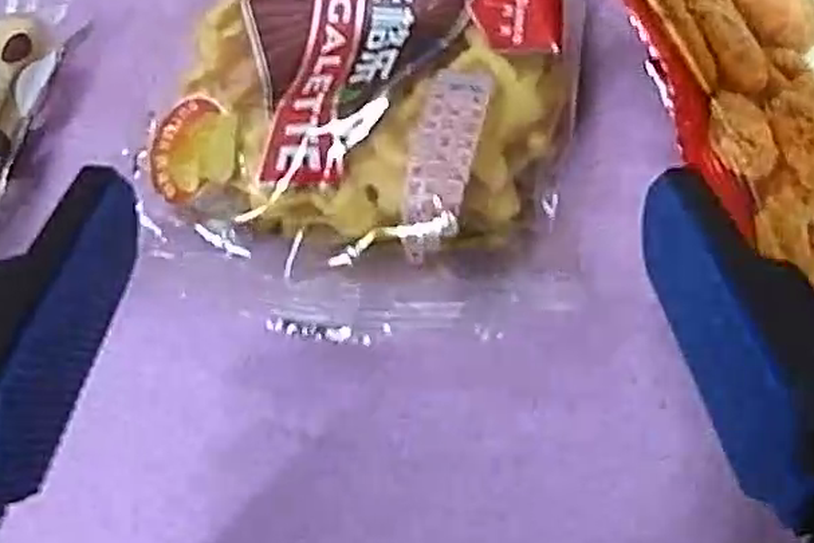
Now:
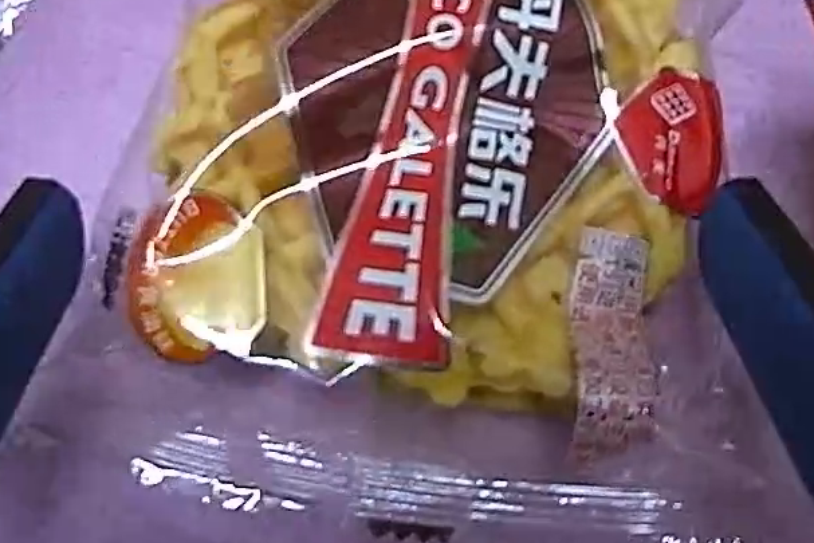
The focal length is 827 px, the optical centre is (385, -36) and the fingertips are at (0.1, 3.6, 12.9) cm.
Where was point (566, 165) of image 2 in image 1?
[434, 41]
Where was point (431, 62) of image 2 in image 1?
out of view
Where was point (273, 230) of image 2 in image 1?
[241, 124]
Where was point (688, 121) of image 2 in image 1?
out of view
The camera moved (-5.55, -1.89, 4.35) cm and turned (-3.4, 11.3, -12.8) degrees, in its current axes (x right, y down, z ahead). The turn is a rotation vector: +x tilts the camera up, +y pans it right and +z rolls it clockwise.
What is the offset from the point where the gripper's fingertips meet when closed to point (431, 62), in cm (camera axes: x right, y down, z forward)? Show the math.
Same point in image 1: out of view, so can't triangulate
Depth: about 11.6 cm
Right of the camera = (x - centre x) * depth / focal length = (431 - 385) * 11.6 / 827 = 0.6 cm
Down from the camera = (y - centre y) * depth / focal length = (62 - (-36)) * 11.6 / 827 = 1.4 cm
Offset = (right, down, depth) - fingertips = (0.6, 1.4, 11.6) - (0.1, 3.6, 12.9) = (0.5, -2.2, -1.3) cm
Would the fingertips close on that exact spot? no
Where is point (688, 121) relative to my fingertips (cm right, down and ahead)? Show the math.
Same point in image 1: out of view, so can't triangulate
Depth: about 11.5 cm
Right of the camera: about 4.5 cm
Down from the camera: about 2.3 cm
Offset = (right, down, depth) - fingertips = (4.5, 2.3, 11.5) - (0.1, 3.6, 12.9) = (4.4, -1.3, -1.4) cm
Would the fingertips close on that exact spot? maybe
